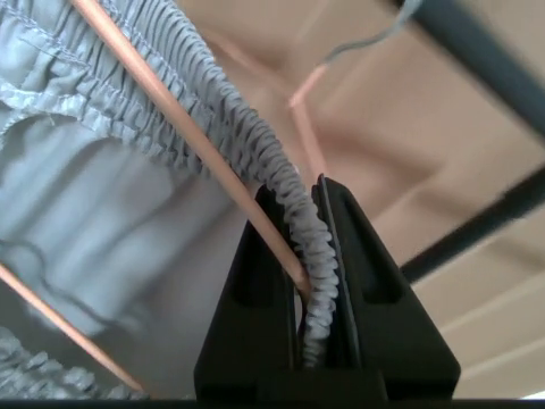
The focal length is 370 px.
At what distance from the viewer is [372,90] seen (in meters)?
0.41

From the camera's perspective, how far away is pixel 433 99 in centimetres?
42.0

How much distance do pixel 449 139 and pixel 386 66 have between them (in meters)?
0.14

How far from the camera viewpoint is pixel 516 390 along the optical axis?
0.87 m

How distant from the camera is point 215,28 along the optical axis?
363 mm

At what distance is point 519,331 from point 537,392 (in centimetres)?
27.3

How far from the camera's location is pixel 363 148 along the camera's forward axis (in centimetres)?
47.4

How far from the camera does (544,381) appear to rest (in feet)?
2.74

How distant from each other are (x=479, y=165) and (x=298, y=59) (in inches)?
11.95

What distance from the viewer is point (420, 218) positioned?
1.981 ft

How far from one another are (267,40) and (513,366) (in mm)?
874

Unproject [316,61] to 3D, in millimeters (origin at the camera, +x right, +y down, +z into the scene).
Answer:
(47, -152, 393)

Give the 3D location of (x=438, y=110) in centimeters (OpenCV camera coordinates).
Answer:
(19.6, -11.1, 43.2)

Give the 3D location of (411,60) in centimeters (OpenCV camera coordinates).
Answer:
(14.7, -15.2, 38.7)

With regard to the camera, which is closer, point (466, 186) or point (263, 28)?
point (263, 28)

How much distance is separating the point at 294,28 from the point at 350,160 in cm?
19.0

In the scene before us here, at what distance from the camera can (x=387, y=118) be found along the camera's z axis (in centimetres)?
44.0

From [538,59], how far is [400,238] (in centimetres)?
33.1

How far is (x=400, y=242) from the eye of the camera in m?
0.64
